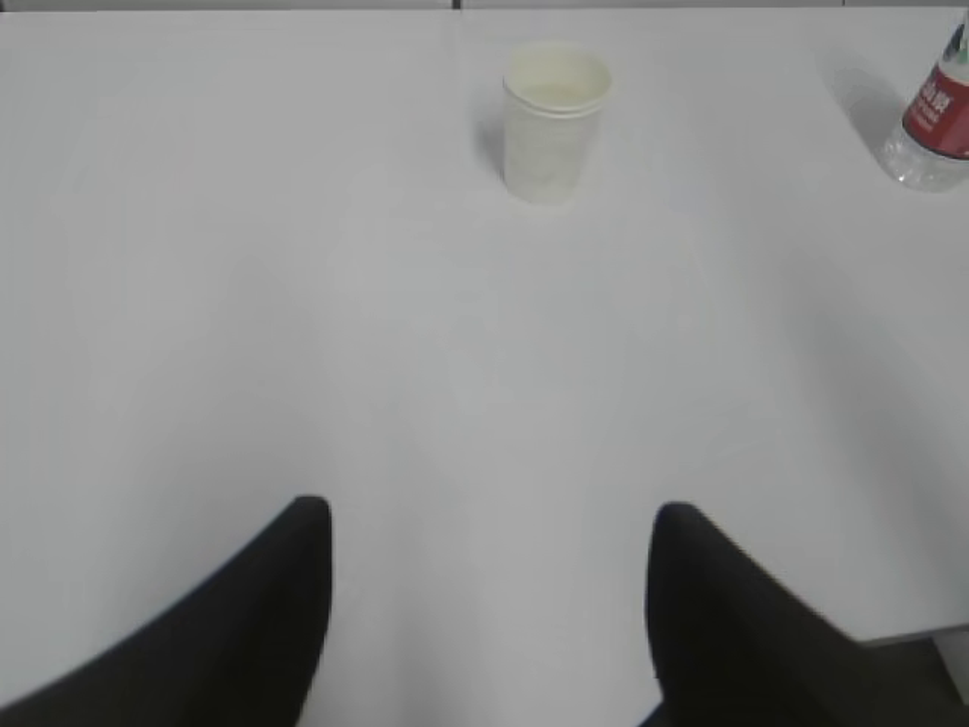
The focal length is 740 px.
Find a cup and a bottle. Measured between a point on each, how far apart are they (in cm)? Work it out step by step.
Cup: at (556, 84), depth ≈ 50.4 cm
Bottle: at (927, 147), depth ≈ 53.5 cm
Difference in the image plane ≈ 26.9 cm
Depth difference = 53.5 - 50.4 = 3.1 cm
Straight-line distance = √(difference in the image plane² + depth difference²) = √(26.9² + 3.1²) = 27.1 cm
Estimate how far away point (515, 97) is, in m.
0.46
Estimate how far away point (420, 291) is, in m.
0.46
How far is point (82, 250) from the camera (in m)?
0.47
